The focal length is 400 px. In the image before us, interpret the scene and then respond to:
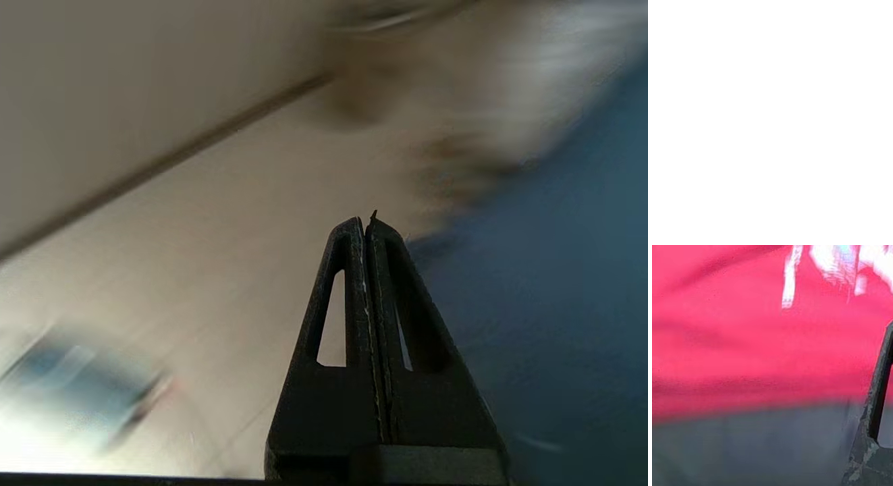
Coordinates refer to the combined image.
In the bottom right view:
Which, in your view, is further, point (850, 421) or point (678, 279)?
point (678, 279)

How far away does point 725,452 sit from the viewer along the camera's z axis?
0.382m

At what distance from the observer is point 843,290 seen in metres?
0.355

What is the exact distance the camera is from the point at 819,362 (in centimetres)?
32.4

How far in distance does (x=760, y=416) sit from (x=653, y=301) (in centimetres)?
17.1

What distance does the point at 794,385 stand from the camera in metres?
0.331

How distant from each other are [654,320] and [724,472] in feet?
0.517

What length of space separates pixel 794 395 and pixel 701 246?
8.19 inches

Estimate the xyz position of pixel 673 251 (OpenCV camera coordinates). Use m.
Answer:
(-0.100, -0.120, 0.454)

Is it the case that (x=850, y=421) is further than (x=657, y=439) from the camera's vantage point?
No

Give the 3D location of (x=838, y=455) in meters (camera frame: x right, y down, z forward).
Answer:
(0.053, 0.073, 0.324)

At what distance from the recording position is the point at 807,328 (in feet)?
1.138

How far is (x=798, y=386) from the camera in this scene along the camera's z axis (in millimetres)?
329

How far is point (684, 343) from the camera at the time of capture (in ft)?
1.275

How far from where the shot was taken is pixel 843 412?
1.028 ft

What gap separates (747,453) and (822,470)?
7.2 centimetres

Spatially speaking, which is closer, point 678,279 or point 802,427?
point 802,427
